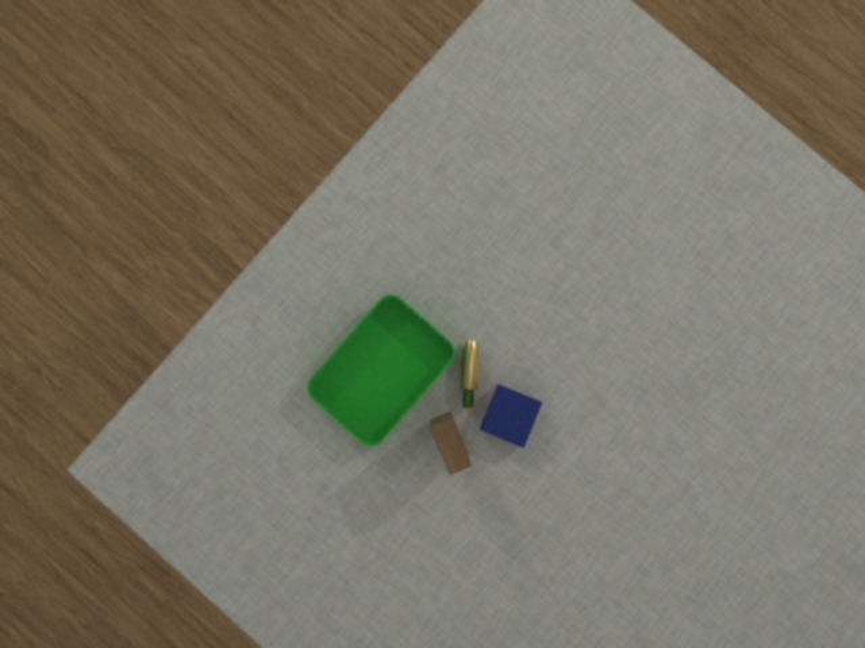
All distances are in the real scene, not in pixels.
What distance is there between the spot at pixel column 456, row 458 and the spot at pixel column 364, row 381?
around 10.2 cm
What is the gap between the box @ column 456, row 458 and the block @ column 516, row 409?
around 1.6 cm
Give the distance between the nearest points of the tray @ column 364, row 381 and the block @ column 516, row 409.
around 3.9 cm
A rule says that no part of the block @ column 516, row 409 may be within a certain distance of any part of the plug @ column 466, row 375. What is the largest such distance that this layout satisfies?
around 1.1 cm
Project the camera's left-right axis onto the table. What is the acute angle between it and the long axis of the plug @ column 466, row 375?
around 86 degrees
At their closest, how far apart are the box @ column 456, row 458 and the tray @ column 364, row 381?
around 1.7 cm
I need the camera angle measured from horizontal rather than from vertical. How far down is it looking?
around 87 degrees
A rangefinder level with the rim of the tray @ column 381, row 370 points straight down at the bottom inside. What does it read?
around 1.7 cm
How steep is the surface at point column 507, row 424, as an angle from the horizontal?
around 0 degrees
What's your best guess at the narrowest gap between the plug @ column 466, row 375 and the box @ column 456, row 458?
around 1.0 cm
